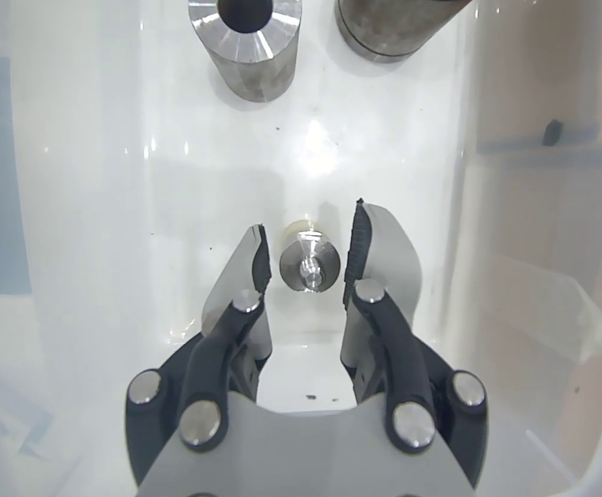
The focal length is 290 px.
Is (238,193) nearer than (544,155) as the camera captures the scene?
No

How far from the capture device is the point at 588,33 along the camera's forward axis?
7.8cm

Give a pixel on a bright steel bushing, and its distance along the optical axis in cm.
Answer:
(245, 36), 9.0 cm

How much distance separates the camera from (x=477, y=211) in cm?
14.6

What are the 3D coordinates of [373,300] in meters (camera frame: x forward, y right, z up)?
(0.086, 0.022, -0.016)

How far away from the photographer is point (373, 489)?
1.99 inches

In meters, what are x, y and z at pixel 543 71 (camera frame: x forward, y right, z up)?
(0.098, 0.099, 0.072)

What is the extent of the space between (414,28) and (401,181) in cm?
7.3

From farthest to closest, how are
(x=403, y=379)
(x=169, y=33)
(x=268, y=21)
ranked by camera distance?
(x=169, y=33)
(x=268, y=21)
(x=403, y=379)

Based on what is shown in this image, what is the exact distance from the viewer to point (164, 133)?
14.1cm

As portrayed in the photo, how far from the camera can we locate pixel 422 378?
67mm

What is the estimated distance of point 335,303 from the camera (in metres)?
0.17

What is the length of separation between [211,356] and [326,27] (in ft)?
0.50

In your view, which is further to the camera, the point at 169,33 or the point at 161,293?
the point at 161,293

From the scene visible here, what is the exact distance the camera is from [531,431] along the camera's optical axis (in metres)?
0.11

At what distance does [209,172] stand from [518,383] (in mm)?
180

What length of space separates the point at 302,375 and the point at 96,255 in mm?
128

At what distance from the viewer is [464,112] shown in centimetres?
14.3
